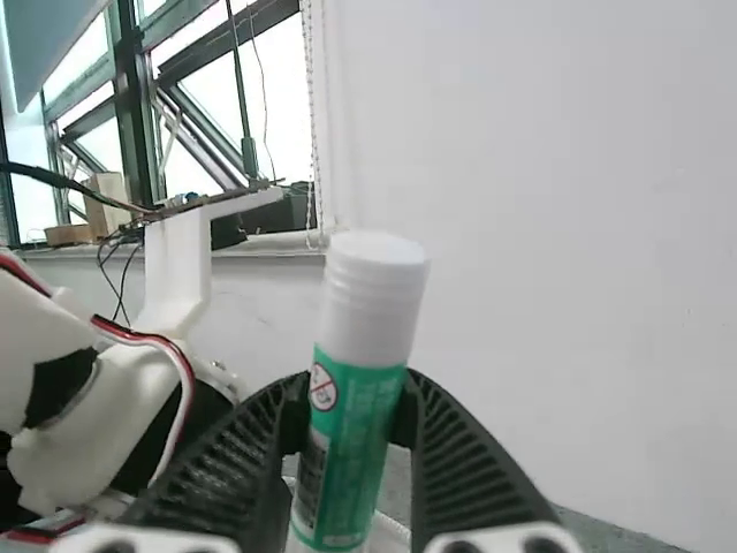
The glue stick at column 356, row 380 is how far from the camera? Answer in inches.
approx. 4.5 in

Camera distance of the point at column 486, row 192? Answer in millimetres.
approx. 506 mm

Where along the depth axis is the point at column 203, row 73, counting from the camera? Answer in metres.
approx. 1.288 m

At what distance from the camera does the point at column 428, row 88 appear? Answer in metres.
approx. 0.539 m

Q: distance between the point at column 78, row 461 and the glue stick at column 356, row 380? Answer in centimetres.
approx. 7.7 cm

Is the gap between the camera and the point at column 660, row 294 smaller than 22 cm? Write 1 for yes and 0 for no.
0

